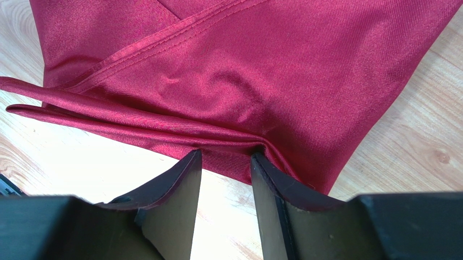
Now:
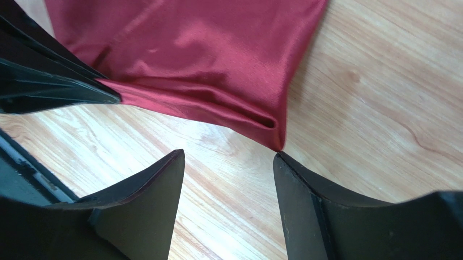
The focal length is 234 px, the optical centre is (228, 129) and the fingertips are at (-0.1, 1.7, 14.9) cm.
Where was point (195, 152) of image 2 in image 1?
[230, 214]
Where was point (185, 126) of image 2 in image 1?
[223, 186]
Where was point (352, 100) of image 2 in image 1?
[436, 182]
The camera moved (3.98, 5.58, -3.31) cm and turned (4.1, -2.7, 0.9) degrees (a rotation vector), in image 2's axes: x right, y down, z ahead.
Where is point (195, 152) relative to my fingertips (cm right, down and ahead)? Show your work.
Match in image 1: (230, 214)
Lens distortion: small
With the camera's turn undone = (230, 214) rotated by (-4.1, 2.7, -0.9) degrees = (243, 234)
Shift in y = 234 - 152 = 82 px
Pixels from centre = 234 - 129 = 105 px
Depth = (focal length * move down - pixels from centre * move ahead) / shift = (234 * 5.58 - 105 * (-3.31)) / 82 = (1305.72 - (-347.55)) / 82 = 1653.27 / 82 = 20.2 cm
Right of the camera = (x - centre x) * depth / focal length = (195 - 228) * 20.2 / 234 = -2.8 cm
Down from the camera = (y - centre y) * depth / focal length = (152 - 129) * 20.2 / 234 = 2.0 cm
Offset = (right, down, depth) - fingertips = (-2.8, 2.0, 20.2) - (-0.1, 1.7, 14.9) = (-2.7, 0.3, 5.3) cm
Between the fingers? no
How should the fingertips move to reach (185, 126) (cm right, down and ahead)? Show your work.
Match in image 1: (223, 186)
Lens distortion: small
With the camera's turn undone = (223, 186) rotated by (-4.1, 2.7, -0.9) degrees = (235, 204)
Shift in y = 204 - 126 = 78 px
Pixels from centre = 204 - 129 = 75 px
Depth = (focal length * move down - pixels from centre * move ahead) / shift = (234 * 5.58 - 75 * (-3.31)) / 78 = (1305.72 - (-248.25)) / 78 = 1553.97 / 78 = 19.9 cm
Right of the camera = (x - centre x) * depth / focal length = (185 - 228) * 19.9 / 234 = -3.7 cm
Down from the camera = (y - centre y) * depth / focal length = (126 - 129) * 19.9 / 234 = -0.3 cm
Offset = (right, down, depth) - fingertips = (-3.7, -0.3, 19.9) - (-0.1, 1.7, 14.9) = (-3.6, -2.0, 5.0) cm
Between the fingers? no
